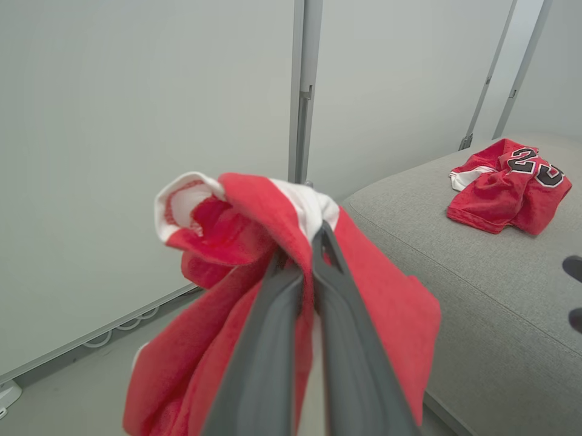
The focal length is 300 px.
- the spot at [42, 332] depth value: 0.556 meters.
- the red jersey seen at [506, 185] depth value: 0.422 meters.
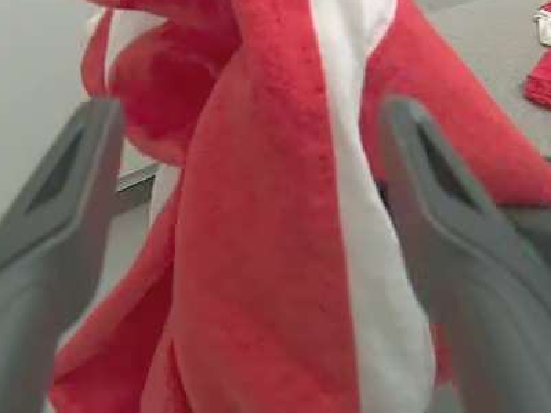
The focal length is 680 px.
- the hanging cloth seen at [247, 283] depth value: 0.136 meters.
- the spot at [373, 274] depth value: 0.133 meters.
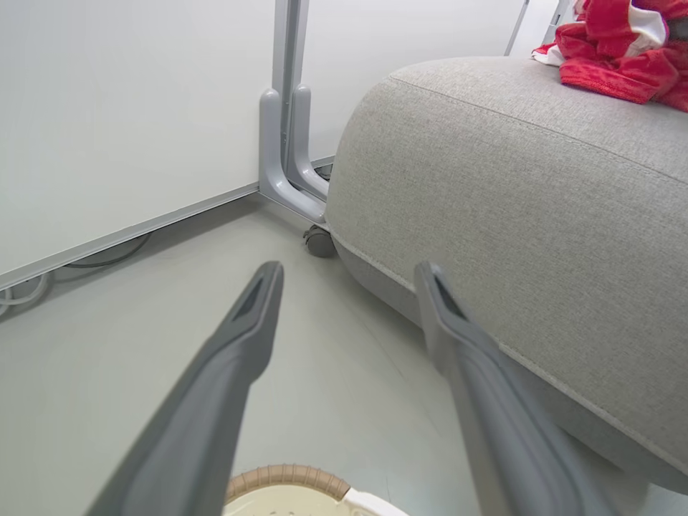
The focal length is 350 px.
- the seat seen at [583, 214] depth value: 0.275 meters.
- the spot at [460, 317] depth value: 0.078 meters.
